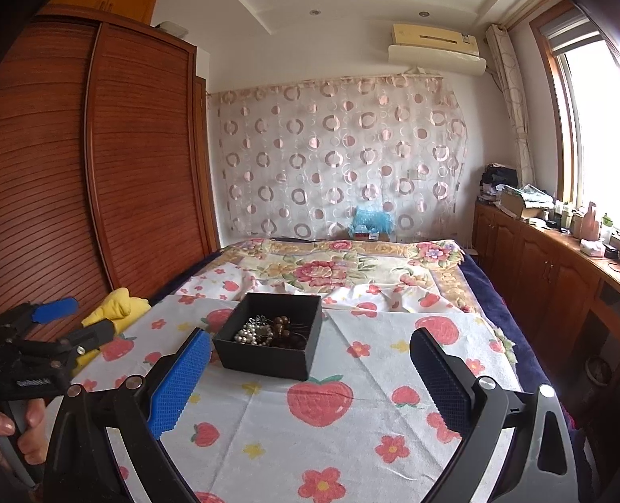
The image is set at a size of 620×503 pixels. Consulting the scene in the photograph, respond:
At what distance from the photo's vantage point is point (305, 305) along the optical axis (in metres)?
0.387

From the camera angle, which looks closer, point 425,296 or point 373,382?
point 373,382

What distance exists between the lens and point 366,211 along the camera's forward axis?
2135mm

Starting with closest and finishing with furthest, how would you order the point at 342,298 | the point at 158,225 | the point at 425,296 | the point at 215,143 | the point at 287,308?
the point at 287,308, the point at 425,296, the point at 342,298, the point at 158,225, the point at 215,143

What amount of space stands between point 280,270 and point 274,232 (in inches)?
45.09

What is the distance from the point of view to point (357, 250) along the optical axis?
1431 millimetres

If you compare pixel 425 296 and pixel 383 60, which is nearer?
pixel 425 296

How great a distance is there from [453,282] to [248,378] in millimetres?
1032

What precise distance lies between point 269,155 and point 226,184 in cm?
52.5

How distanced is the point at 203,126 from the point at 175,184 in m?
1.257

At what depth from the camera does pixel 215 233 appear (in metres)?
2.401

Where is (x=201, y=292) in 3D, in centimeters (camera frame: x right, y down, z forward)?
(-45.6, 17.0, 95.3)

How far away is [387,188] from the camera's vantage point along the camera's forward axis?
2040mm

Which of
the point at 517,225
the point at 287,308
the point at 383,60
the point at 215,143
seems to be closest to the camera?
the point at 287,308

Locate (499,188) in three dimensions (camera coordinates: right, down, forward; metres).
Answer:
(1.546, -0.533, 1.530)

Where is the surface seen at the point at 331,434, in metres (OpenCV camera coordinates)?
(0.023, 0.196, 0.210)

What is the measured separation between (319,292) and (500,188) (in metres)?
1.736

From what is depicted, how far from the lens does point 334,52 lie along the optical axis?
1682 mm

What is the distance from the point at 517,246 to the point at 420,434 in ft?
5.394

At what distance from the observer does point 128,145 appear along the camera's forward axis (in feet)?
2.583

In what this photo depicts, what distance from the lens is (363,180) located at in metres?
2.061

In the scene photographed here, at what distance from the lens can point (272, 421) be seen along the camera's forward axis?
230mm

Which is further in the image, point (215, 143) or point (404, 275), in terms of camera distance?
point (215, 143)
